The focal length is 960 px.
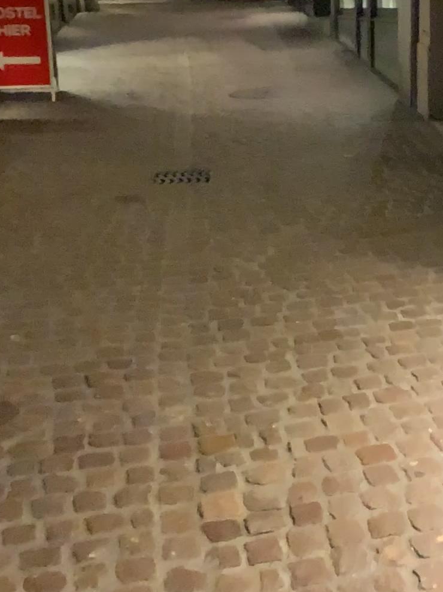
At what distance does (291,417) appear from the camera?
9.55 ft

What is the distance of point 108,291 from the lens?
4065 millimetres

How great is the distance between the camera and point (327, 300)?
149 inches

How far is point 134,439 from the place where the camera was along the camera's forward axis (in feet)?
9.35

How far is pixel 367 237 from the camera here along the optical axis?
177 inches

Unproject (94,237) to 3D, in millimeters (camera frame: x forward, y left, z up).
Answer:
(4780, 628, 291)

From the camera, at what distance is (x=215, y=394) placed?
122 inches

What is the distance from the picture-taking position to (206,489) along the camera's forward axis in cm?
258

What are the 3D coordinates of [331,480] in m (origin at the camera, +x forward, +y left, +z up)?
(2.56, -0.30, -0.49)

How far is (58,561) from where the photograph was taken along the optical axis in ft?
7.55

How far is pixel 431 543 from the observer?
2.25 metres

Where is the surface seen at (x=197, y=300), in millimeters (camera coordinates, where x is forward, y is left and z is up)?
(3912, 97, -17)
